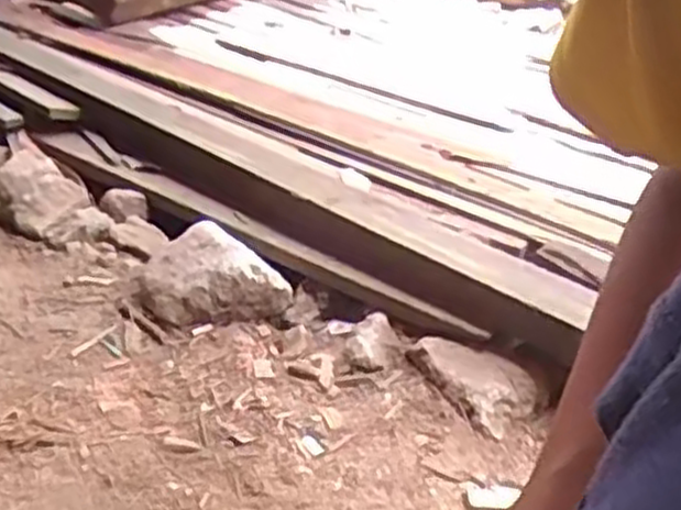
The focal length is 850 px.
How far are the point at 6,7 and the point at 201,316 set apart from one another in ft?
3.526

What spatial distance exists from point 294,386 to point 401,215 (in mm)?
286

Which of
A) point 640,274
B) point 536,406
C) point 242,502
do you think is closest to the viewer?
point 640,274

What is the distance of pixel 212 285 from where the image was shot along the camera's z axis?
959mm

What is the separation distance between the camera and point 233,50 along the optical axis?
1676 millimetres

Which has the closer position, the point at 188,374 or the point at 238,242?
the point at 188,374

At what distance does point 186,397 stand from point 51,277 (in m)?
0.293

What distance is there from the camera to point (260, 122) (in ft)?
4.417

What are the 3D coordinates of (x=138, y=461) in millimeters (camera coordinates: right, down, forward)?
(-192, 196, 801)

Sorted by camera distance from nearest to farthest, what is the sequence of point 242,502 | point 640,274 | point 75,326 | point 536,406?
point 640,274 < point 242,502 < point 536,406 < point 75,326

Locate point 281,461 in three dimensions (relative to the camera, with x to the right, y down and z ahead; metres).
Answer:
(-0.057, 0.197, 0.818)

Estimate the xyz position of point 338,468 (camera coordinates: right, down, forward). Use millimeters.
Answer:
(-3, 202, 811)

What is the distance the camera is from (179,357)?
3.070 ft

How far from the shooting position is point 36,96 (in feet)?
4.372

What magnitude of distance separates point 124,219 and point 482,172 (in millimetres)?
511

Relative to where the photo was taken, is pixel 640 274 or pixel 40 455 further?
pixel 40 455

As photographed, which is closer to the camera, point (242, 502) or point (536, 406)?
point (242, 502)

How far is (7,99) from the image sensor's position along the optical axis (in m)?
1.329

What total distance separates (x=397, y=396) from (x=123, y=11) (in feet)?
3.531

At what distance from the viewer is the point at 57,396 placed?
0.873 m

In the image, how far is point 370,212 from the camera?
1.080m

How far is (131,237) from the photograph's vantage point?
1.133 meters

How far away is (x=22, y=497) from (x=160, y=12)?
3.929ft
